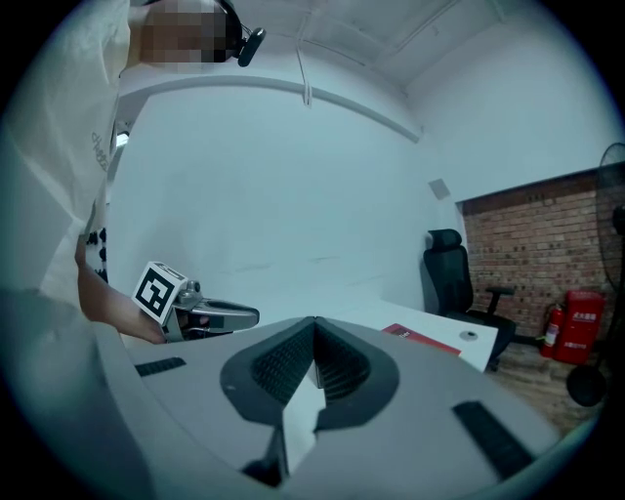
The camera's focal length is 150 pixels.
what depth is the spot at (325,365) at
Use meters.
About 0.087 m.
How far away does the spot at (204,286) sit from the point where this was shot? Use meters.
About 0.483 m.
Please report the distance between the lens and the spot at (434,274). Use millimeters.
About 864 mm.
